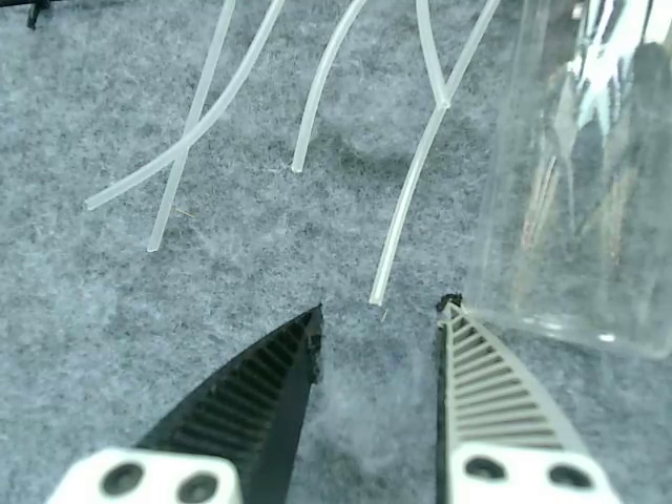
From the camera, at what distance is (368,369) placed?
5.26 inches

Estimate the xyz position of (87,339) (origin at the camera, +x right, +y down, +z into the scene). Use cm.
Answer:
(-7.7, 2.7, 14.8)

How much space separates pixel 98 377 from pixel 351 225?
0.298ft

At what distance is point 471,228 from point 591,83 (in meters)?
0.050

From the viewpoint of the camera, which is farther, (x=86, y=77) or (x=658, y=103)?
(x=86, y=77)

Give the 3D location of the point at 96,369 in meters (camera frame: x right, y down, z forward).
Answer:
(-0.074, 0.036, 0.147)

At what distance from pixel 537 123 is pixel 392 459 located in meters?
0.100

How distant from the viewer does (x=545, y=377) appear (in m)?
0.128

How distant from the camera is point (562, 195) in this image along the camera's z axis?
5.04 inches

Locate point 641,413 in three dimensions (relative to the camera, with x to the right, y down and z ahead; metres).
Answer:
(0.080, 0.042, 0.123)

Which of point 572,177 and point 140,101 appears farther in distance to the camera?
point 140,101

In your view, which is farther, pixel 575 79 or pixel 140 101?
pixel 140 101

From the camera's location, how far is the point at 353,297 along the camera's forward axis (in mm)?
136

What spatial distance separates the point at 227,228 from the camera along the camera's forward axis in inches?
5.60

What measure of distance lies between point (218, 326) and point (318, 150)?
0.060m

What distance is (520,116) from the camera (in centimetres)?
13.1

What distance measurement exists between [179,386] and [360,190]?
0.261 feet

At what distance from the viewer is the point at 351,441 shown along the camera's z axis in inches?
5.25

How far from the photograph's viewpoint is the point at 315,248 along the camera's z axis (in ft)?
0.452

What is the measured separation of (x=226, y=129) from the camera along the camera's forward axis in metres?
0.144
